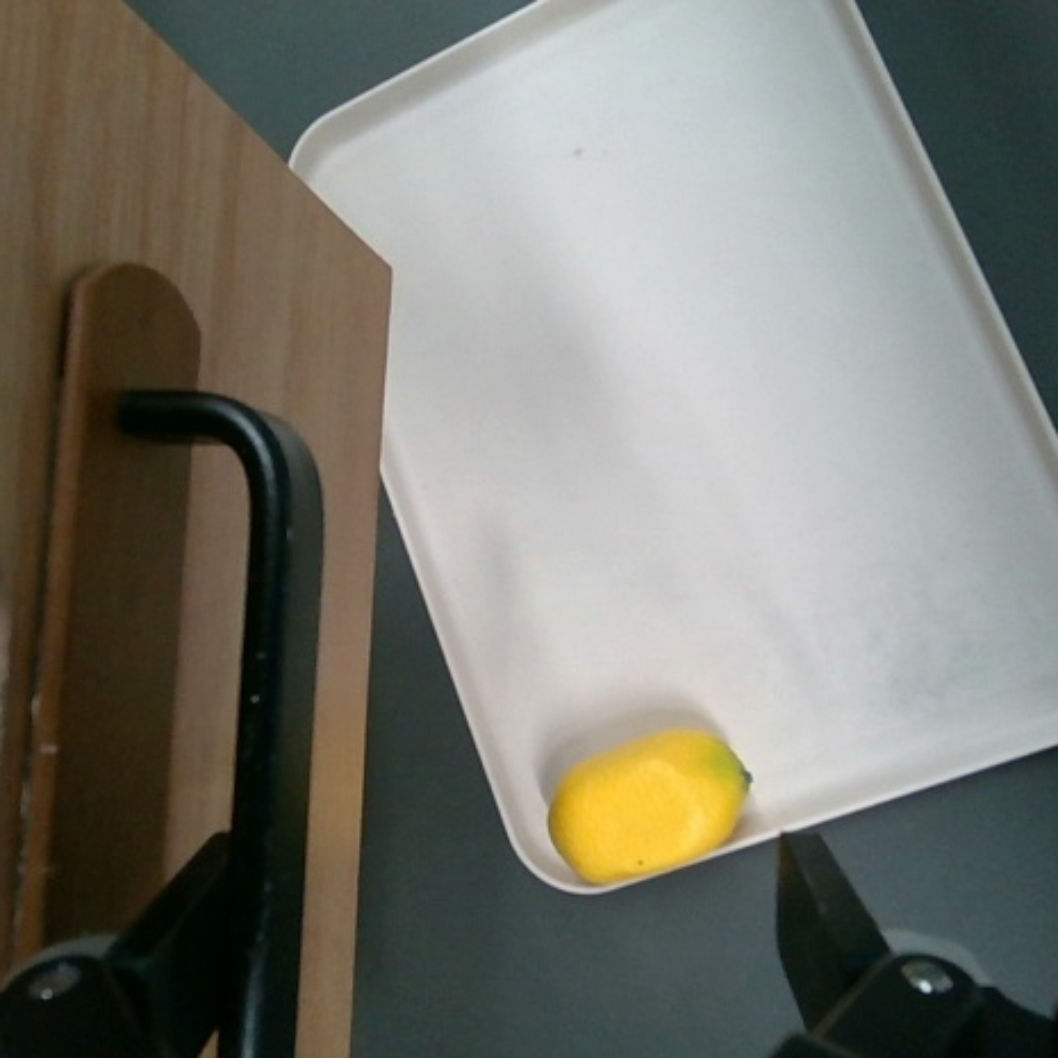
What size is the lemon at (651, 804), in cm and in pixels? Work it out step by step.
Actual size ≈ 8.1 cm
Opposite edges: (553, 843), (742, 769)
Size in pixels = √((742 - 553)² + (843 - 769)²) = 203 px
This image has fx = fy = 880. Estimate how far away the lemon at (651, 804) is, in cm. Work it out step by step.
Depth = focal length · actual size / size in pixels = 880 · 8.1 / 203 = 35.1 cm
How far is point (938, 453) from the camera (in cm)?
36.0
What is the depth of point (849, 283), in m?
0.370
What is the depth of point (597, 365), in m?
0.394
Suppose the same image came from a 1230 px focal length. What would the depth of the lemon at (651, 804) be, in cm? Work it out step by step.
Depth = focal length · actual size / size in pixels = 1230 · 8.1 / 203 = 49.1 cm
